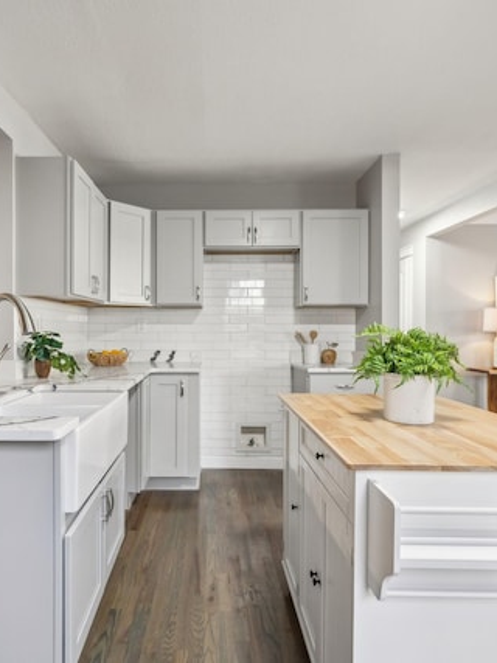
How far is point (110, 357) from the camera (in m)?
3.670
